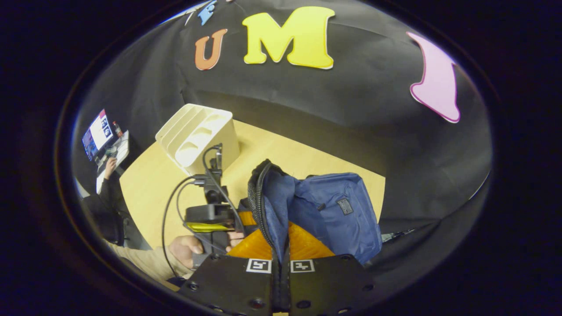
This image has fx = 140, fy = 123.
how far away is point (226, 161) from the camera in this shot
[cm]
46.1 centimeters.

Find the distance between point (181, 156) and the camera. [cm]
34.0 centimeters.

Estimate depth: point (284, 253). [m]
0.085 meters.

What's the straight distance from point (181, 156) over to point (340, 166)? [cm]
50.6 centimeters.

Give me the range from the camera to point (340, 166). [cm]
47.4 centimeters.

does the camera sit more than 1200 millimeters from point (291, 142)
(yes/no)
No.

